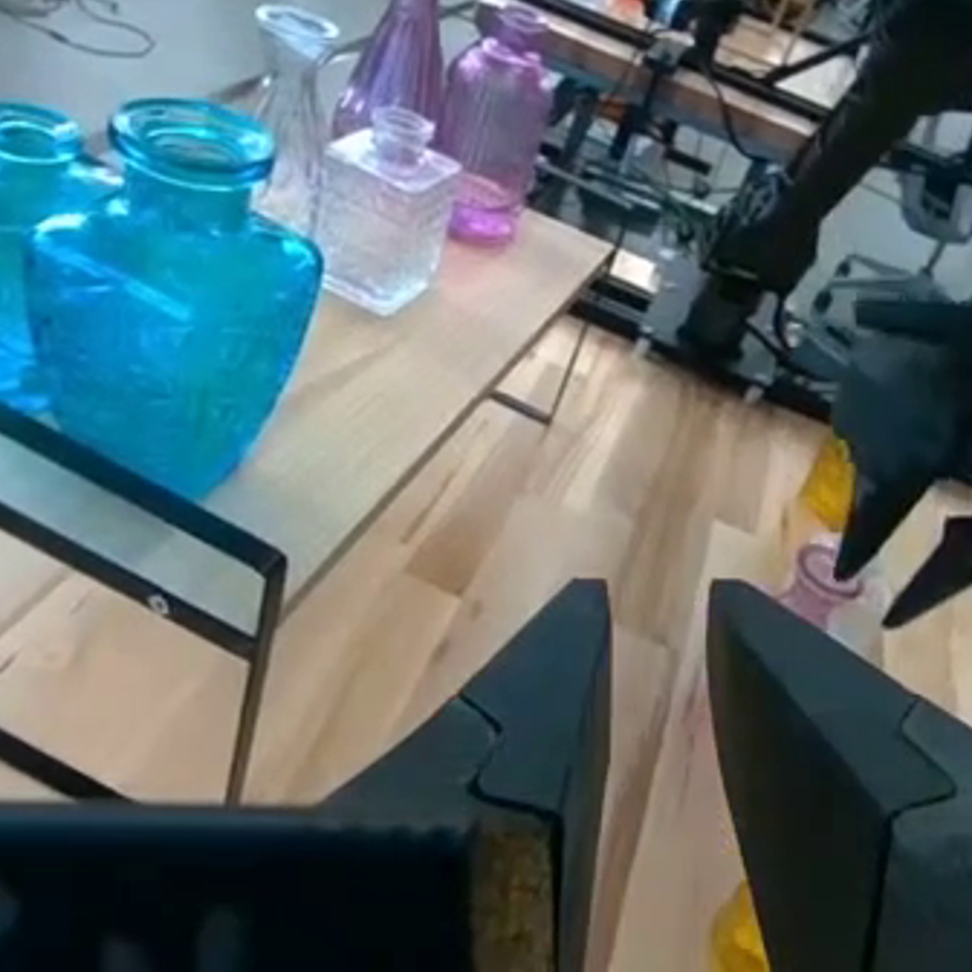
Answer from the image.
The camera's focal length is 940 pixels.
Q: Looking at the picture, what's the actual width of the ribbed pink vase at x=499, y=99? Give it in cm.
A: About 5.6 cm, judging by the image.
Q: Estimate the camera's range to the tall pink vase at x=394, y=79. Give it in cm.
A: Somewhere near 54.2 cm.
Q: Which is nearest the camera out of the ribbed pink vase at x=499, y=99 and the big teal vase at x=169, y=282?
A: The big teal vase is closest.
